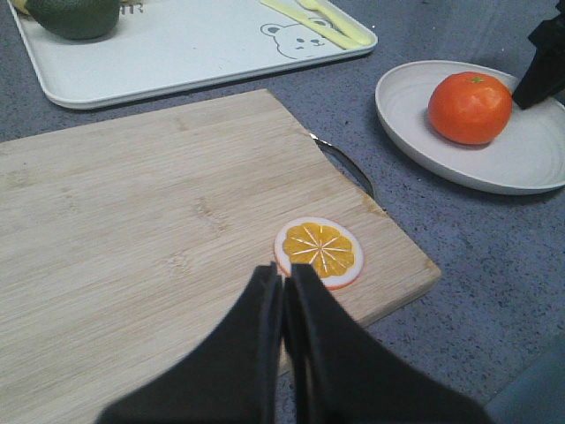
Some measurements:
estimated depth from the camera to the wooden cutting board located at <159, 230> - 0.28 m
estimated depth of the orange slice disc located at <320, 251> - 0.28 m
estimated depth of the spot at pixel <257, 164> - 0.34 m
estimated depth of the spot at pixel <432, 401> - 0.06 m
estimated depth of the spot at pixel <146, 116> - 0.37 m
